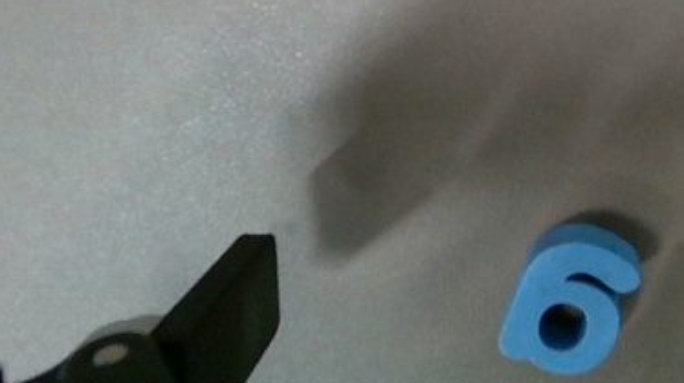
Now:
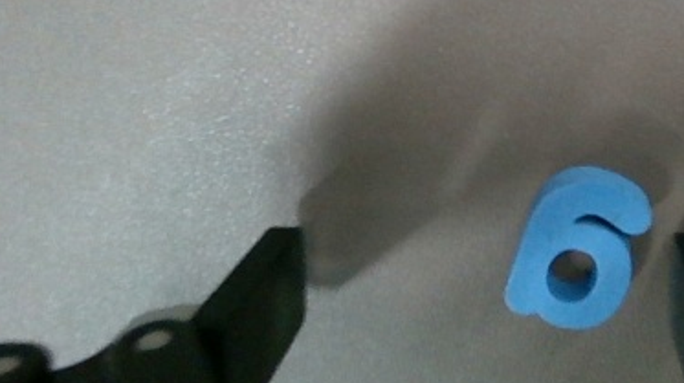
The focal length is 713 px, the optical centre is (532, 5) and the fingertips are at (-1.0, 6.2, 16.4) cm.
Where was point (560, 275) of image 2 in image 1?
[553, 323]
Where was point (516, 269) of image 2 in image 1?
[510, 317]
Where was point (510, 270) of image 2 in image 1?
[506, 315]
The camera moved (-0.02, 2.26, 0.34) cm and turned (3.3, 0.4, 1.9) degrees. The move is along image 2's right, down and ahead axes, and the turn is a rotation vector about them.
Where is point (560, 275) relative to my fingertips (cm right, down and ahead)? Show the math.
Match in image 1: (553, 323)
Lens distortion: small
With the camera's turn undone = (553, 323) rotated by (-3.3, -0.4, -1.9) degrees = (560, 373)
Disparity in y = 373 − 275 = 98 px
Pixels from centre = 373 − 5 = 368 px
Depth = (focal length × move down − pixels from centre × move ahead) ÷ disparity = (713 × 2.26 − 368 × 0.34) ÷ 98 = (1611.38 − 125.12) ÷ 98 = 1486.26 ÷ 98 = 15.2 cm
Right of the camera = (x − centre x) × depth ÷ focal length = (560 − 532) × 15.2 ÷ 713 = 0.6 cm
Down from the camera = (y − centre y) × depth ÷ focal length = (275 − 5) × 15.2 ÷ 713 = 5.8 cm
Offset = (right, down, depth) − fingertips = (0.6, 5.8, 15.2) − (-1.0, 6.2, 16.4) = (1.6, -0.4, -1.2) cm
If I closed now, would that point be between the fingertips? yes
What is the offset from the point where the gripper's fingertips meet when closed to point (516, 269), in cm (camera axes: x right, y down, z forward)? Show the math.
Match in image 1: (510, 317)
Lens distortion: small
With the camera's turn undone = (510, 317) rotated by (-3.3, -0.4, -1.9) degrees = (516, 368)
Disparity in y = 368 − 269 = 99 px
Pixels from centre = 368 − 5 = 363 px
Depth = (focal length × move down − pixels from centre × move ahead) ÷ disparity = (713 × 2.26 − 363 × 0.34) ÷ 99 = (1611.38 − 123.42) ÷ 99 = 1487.96 ÷ 99 = 15.0 cm
Right of the camera = (x − centre x) × depth ÷ focal length = (516 − 532) × 15.0 ÷ 713 = -0.3 cm
Down from the camera = (y − centre y) × depth ÷ focal length = (269 − 5) × 15.0 ÷ 713 = 5.6 cm
Offset = (right, down, depth) − fingertips = (-0.3, 5.6, 15.0) − (-1.0, 6.2, 16.4) = (0.7, -0.6, -1.4) cm
If I closed now, would that point be between the fingertips? yes
